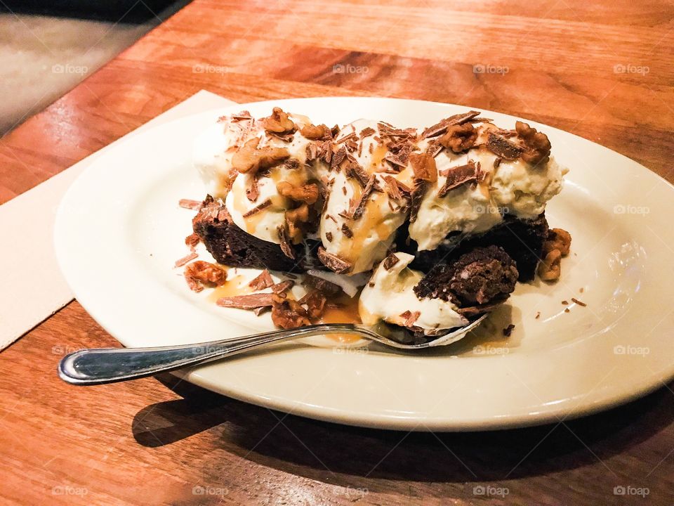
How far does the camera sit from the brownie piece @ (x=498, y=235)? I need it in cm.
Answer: 32.1 cm
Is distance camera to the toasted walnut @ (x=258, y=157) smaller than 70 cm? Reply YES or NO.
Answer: YES
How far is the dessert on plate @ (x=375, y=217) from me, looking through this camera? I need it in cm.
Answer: 30.7 cm
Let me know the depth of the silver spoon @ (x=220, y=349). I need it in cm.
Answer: 28.0 cm
